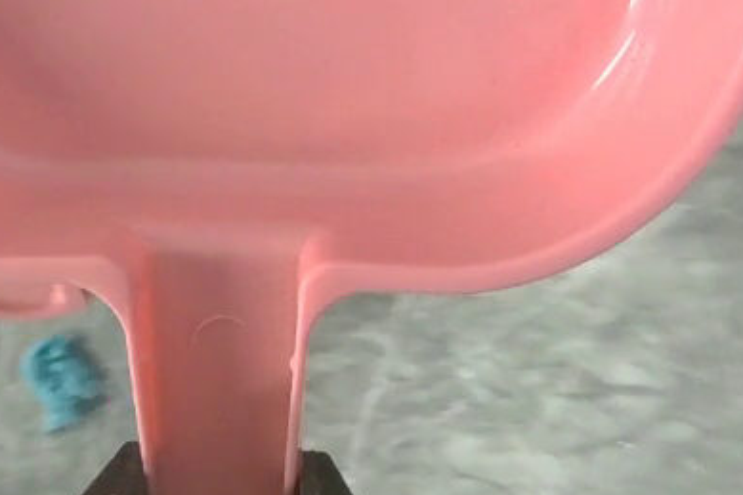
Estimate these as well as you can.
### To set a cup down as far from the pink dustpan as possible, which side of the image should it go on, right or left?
right

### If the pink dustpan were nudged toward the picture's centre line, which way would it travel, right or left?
right

